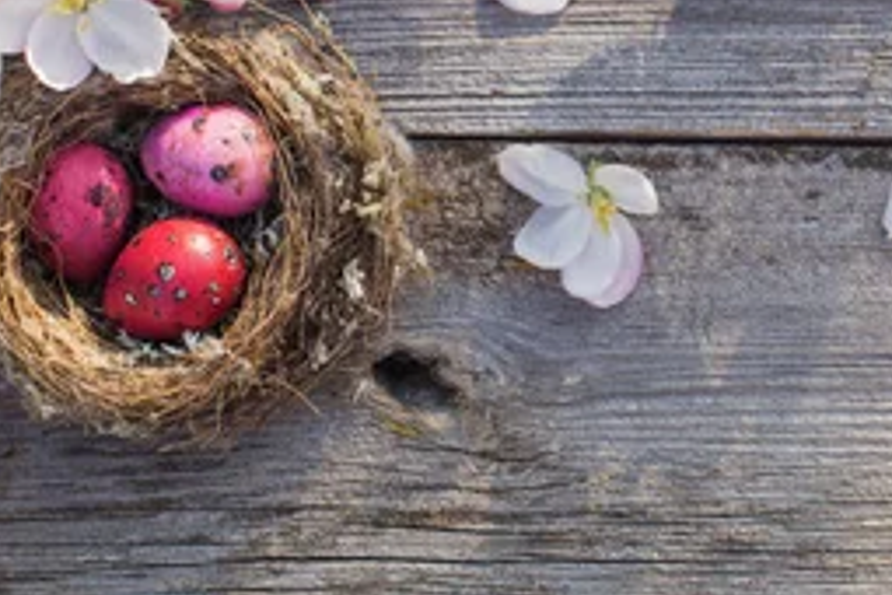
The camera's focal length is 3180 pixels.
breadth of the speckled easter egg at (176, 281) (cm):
2.5
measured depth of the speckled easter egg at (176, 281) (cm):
68.5
